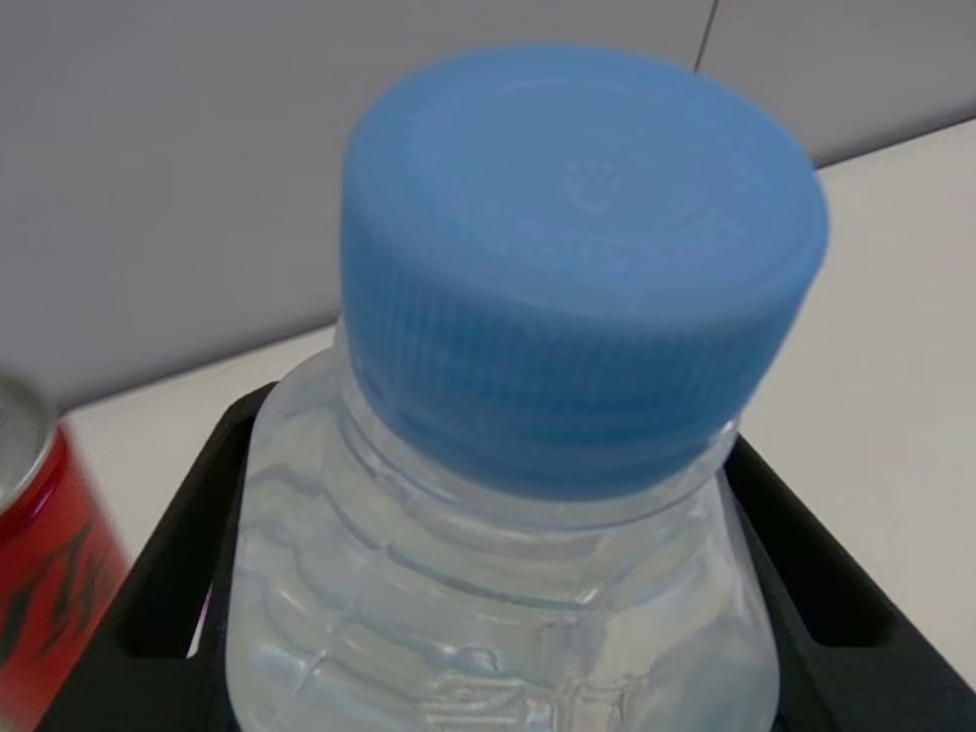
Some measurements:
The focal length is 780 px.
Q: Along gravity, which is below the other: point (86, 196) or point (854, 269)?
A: Of point (86, 196) and point (854, 269), point (854, 269) is lower.
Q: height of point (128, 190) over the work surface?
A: Point (128, 190) is 11 cm above the work surface.
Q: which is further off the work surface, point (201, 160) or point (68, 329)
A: Of point (201, 160) and point (68, 329), point (201, 160) is higher.
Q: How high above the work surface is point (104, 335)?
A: Measured up from the work surface, point (104, 335) is at 4 cm.
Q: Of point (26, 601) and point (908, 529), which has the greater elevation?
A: Of point (26, 601) and point (908, 529), point (26, 601) is higher.
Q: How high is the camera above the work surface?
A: The lens's height over the work surface is 28 cm.
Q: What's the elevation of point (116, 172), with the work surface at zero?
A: Point (116, 172) is 11 cm above the work surface.
